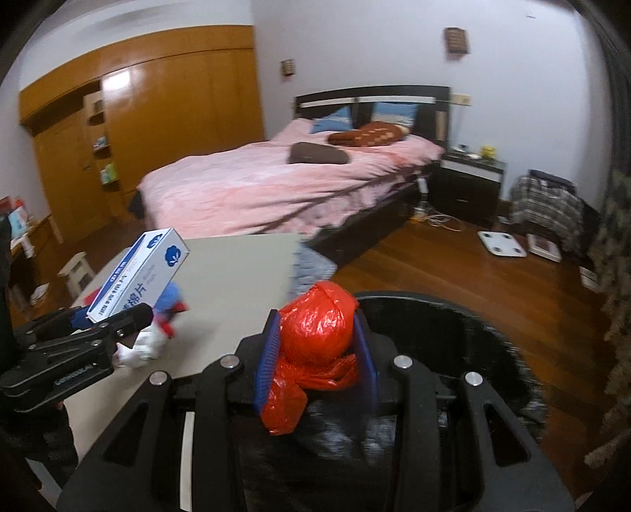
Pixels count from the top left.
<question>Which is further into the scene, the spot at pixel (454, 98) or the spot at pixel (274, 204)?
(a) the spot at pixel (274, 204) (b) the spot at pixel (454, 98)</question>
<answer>(b)</answer>
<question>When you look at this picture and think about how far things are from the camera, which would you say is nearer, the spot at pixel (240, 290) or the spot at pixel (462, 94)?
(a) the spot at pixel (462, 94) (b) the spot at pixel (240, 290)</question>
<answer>(b)</answer>
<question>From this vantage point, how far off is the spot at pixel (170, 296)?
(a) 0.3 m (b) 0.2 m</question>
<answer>(a)</answer>
